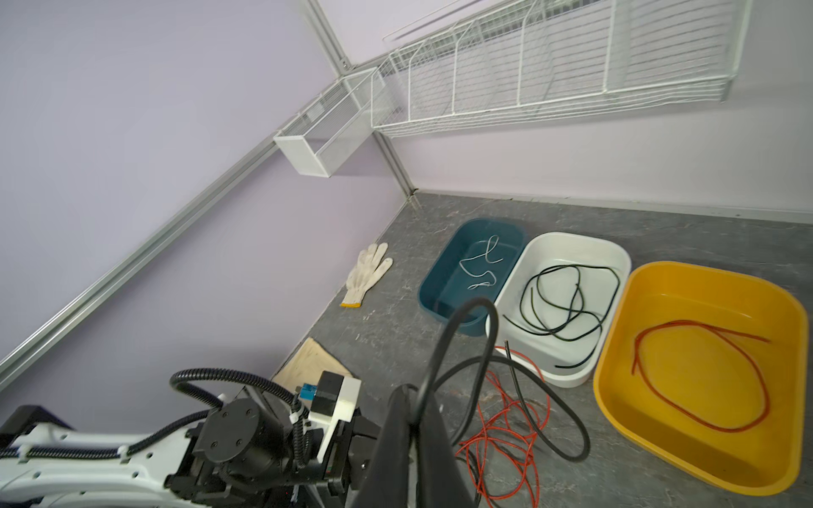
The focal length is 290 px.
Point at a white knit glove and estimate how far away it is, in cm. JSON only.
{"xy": [365, 274], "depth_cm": 81.6}
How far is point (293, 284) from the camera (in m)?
0.785
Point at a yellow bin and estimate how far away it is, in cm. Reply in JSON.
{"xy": [698, 371], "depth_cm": 37.4}
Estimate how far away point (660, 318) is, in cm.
42.9
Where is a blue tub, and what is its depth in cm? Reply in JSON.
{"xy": [444, 293], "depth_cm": 64.4}
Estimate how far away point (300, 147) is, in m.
0.620
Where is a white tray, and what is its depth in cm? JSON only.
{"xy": [551, 249], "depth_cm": 55.8}
